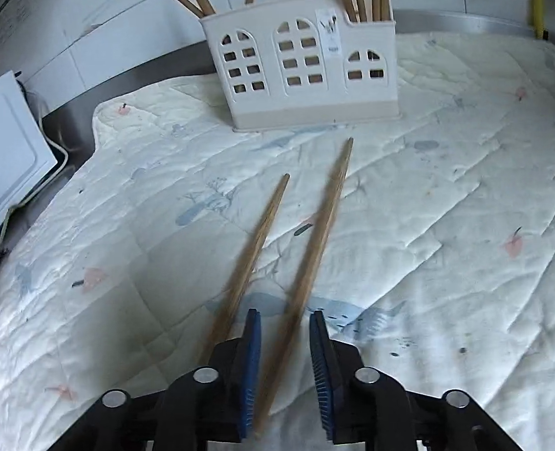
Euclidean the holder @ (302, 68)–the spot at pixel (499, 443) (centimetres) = 30.8
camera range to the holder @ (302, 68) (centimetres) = 26.9
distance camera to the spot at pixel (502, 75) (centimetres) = 28.9
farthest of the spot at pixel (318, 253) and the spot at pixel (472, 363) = spot at pixel (318, 253)
